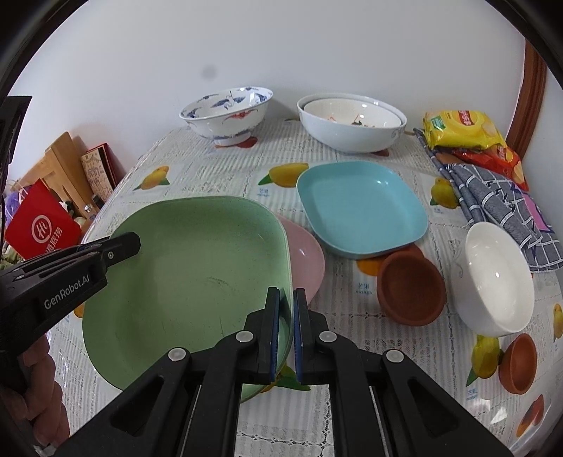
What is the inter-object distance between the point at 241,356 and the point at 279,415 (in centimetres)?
11.7

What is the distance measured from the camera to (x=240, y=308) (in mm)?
132

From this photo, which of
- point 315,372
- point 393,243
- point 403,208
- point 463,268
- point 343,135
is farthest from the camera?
point 343,135

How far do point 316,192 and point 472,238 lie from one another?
0.193m

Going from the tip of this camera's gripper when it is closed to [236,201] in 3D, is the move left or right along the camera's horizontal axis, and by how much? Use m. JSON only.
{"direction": "left", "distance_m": 0.036}

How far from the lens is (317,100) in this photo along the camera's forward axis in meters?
0.364

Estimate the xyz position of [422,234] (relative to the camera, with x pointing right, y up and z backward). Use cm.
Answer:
(14.0, 0.5, -19.1)

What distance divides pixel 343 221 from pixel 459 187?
21.2 centimetres

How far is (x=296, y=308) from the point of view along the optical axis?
9.5 cm

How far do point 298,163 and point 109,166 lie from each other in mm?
680

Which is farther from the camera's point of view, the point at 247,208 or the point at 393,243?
the point at 393,243

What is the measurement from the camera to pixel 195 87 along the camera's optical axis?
1.275ft

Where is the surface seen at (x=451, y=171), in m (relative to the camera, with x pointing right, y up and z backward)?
(0.275, 0.114, -0.270)

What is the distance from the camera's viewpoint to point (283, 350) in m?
0.093

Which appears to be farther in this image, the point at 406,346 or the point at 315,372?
the point at 406,346

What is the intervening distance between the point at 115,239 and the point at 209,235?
0.250 ft

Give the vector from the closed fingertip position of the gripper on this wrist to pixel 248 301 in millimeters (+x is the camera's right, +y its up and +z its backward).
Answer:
(-25, -3, -4)

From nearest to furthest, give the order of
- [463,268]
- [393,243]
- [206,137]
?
[463,268], [393,243], [206,137]

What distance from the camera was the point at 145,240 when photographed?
15.1cm

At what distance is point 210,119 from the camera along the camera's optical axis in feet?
0.942

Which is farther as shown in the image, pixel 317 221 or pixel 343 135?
pixel 343 135

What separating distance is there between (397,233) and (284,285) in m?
0.171

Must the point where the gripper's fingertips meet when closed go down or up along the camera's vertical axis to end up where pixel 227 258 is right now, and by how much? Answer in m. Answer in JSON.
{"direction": "up", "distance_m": 0.023}

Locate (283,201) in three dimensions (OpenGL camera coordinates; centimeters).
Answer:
(-0.4, 4.8, -27.0)

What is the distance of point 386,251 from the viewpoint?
188 mm

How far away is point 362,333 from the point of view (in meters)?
0.169

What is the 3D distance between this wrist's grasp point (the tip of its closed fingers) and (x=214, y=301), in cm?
5.0
